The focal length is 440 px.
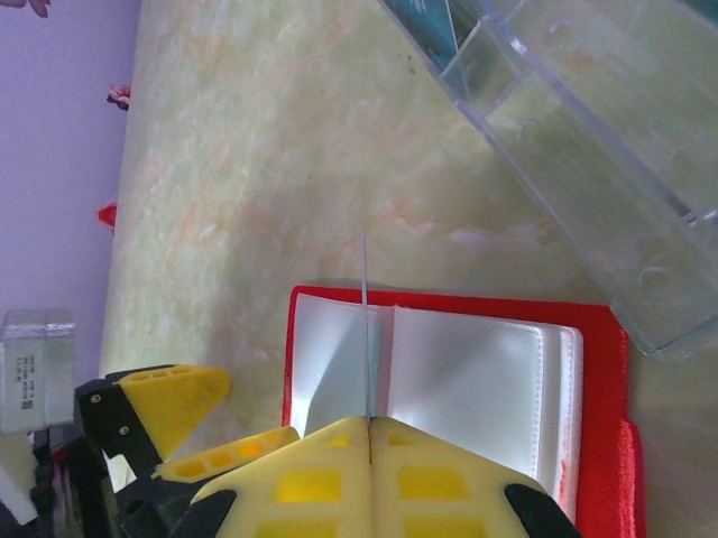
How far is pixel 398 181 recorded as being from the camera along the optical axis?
18.9cm

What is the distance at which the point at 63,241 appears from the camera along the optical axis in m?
0.59

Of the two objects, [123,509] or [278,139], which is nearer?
[123,509]

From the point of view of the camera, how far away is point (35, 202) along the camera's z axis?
570mm

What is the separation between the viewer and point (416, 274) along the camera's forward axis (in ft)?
0.58

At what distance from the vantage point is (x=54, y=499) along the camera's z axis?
0.17 metres

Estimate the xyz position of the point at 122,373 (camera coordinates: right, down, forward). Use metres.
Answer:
(-0.145, 0.063, 0.262)

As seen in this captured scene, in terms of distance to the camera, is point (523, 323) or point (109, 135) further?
point (109, 135)

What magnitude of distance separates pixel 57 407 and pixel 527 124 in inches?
8.07

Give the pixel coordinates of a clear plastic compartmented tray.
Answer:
(583, 168)

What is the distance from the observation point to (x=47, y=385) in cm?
16.7

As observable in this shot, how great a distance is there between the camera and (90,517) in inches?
7.08

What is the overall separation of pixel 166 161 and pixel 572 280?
0.40m

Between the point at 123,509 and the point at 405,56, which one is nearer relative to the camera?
the point at 123,509

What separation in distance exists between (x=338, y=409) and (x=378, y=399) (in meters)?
0.02

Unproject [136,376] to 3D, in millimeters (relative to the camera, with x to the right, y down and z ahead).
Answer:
(-135, 64, 260)

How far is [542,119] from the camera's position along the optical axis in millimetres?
143

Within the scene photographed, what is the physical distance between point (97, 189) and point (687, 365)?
2.290ft
